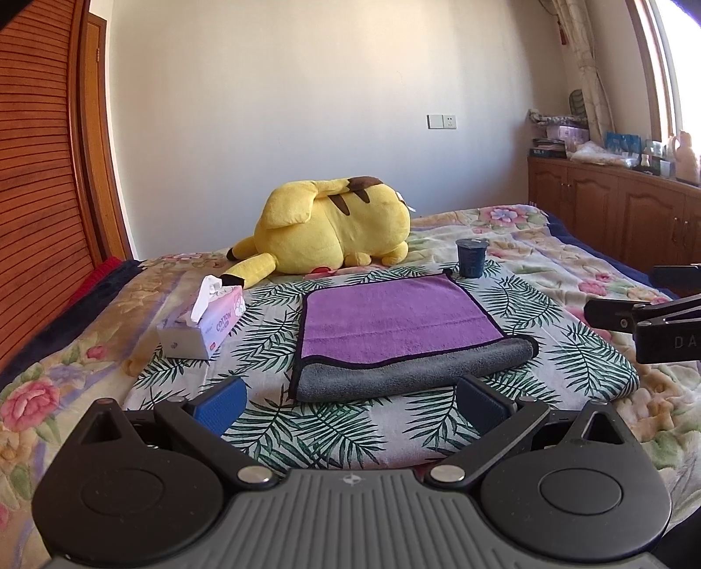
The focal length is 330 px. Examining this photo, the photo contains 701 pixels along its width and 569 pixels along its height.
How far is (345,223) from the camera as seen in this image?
74.7 centimetres

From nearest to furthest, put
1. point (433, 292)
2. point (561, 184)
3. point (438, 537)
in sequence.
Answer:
point (438, 537), point (433, 292), point (561, 184)

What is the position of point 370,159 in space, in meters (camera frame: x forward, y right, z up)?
(1.621, 0.090, 0.763)

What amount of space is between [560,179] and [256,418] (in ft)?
5.984

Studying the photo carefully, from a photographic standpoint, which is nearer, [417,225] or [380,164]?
[417,225]

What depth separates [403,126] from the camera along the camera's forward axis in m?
1.555

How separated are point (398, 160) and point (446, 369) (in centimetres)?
154.6

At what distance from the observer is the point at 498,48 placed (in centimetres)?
135.1

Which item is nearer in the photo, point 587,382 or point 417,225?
point 587,382

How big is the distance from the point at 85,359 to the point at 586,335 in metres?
0.817

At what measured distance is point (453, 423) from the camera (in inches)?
11.17

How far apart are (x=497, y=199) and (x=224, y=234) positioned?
1.613m

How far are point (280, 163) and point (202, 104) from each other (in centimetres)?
57.6

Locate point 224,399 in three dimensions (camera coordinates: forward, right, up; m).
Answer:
(0.115, -0.050, -0.037)

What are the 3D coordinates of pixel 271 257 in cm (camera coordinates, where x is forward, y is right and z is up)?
(71.6, -18.5, 10.4)

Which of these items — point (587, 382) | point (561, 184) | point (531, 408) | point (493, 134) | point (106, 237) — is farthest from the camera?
point (493, 134)

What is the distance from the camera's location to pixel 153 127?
4.479 ft

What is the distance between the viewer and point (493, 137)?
1.600 meters

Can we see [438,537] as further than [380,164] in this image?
No

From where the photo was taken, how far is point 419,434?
0.278 metres

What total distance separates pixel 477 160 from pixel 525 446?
6.315ft

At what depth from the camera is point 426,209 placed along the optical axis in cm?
176.2

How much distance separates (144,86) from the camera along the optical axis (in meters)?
1.242
